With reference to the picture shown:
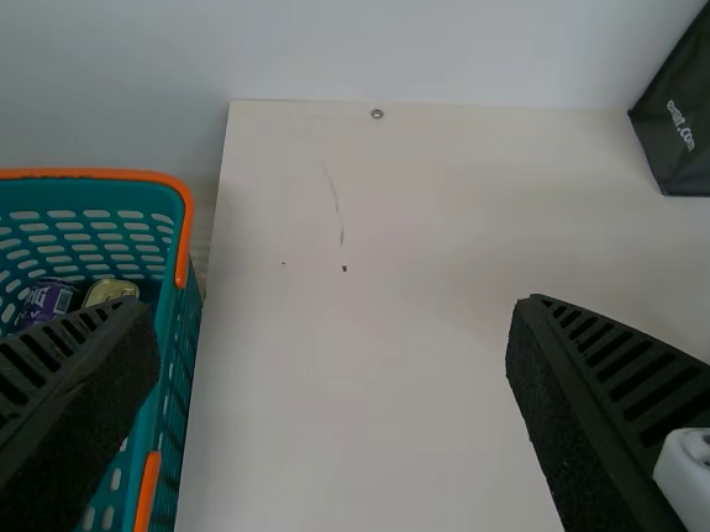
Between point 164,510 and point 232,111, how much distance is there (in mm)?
400

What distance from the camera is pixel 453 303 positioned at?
438mm

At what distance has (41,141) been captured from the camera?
1.962 ft

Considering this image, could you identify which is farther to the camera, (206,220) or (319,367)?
(206,220)

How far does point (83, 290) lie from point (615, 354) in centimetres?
56.3

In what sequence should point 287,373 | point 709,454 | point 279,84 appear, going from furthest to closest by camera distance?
point 279,84, point 287,373, point 709,454

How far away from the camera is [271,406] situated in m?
0.387

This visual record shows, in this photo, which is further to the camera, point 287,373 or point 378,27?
point 378,27

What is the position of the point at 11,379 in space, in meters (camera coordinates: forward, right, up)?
(0.083, -0.059, -0.019)

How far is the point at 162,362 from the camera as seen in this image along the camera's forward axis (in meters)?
0.333

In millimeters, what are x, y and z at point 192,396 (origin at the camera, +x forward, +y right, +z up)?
(387, -130, -105)

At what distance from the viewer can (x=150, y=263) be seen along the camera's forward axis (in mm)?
521

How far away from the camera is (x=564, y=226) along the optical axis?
1.589 feet

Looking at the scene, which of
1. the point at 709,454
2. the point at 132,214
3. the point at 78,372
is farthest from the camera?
the point at 132,214

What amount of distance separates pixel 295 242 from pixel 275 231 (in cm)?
2.3

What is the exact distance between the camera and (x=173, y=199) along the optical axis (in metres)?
0.410

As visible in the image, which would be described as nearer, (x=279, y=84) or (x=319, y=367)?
(x=319, y=367)

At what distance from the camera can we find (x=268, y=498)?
35.5 cm

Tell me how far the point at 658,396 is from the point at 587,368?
0.040ft

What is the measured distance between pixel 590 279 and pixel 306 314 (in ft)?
0.891

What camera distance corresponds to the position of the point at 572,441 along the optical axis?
0.260 feet

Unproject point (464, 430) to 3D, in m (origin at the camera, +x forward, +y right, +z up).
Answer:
(0.384, 0.088, -0.132)

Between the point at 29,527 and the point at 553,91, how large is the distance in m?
0.605
